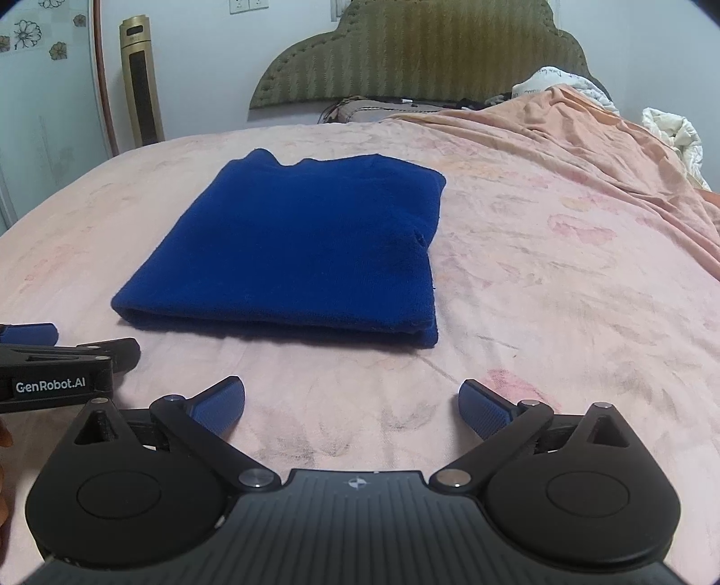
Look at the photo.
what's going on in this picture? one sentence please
a folded blue cloth lies on a bed with a pale pink sheet, with black gripper jaws in the foreground and a padded headboard behind.
What's the additional depth of the green padded headboard at (419,50) compared with the rumpled orange blanket at (584,149) in meters?
0.717
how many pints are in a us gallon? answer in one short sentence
there are 8 pints in a us gallon.
camera to the spot at pixel (560,84) longer than camera to the spot at pixel (594,314)? Yes or no?
Yes
Farther one, the spot at pixel (262,119) or the spot at pixel (167,380)?
spot at pixel (262,119)
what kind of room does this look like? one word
bedroom
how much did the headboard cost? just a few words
can't tell from the photo
